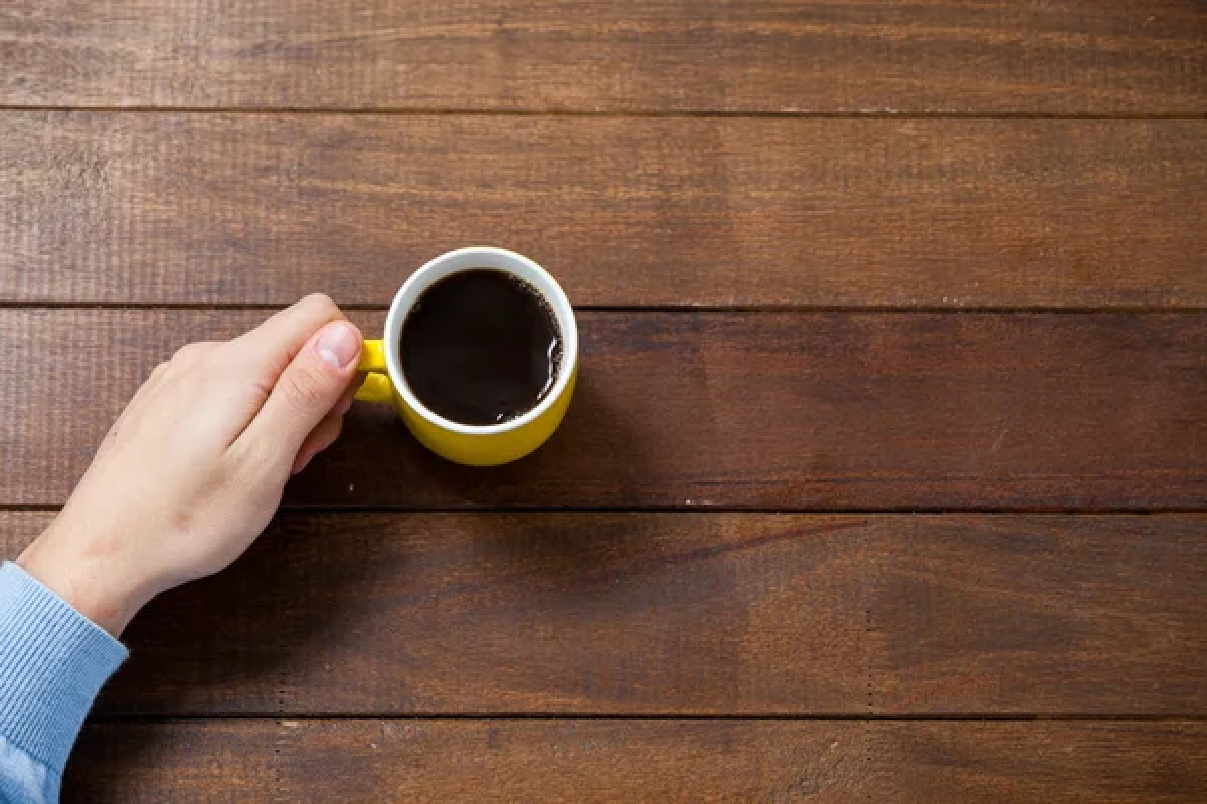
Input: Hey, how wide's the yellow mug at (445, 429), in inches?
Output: 3.8 in
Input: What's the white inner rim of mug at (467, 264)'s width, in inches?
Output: 3.3 in
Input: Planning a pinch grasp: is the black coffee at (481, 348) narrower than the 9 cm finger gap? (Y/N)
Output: Y
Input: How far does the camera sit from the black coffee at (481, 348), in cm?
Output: 79.9 cm
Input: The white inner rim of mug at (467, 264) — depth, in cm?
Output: 79.9 cm
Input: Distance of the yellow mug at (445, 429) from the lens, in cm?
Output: 77.4 cm
